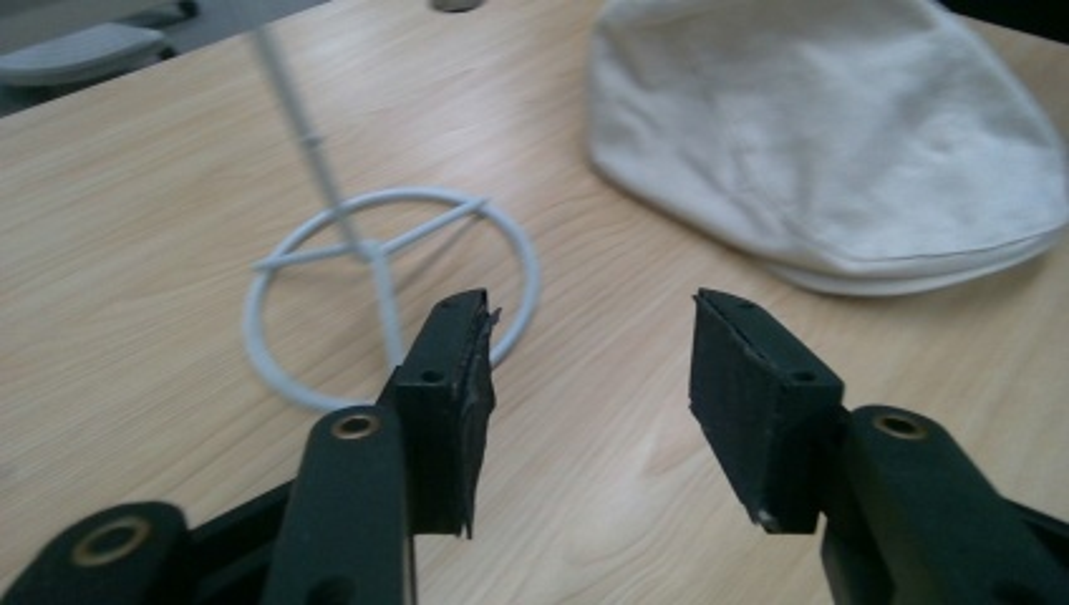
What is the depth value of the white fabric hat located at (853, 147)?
about 25.2 centimetres
